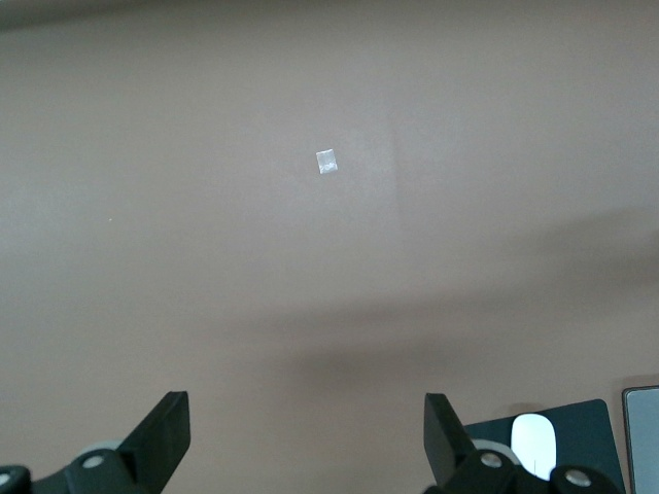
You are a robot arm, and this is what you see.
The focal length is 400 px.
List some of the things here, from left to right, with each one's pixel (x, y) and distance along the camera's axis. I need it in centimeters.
small white square: [325, 159]; 54.8 cm
white computer mouse: [533, 436]; 54.6 cm
black mouse pad: [584, 432]; 54.6 cm

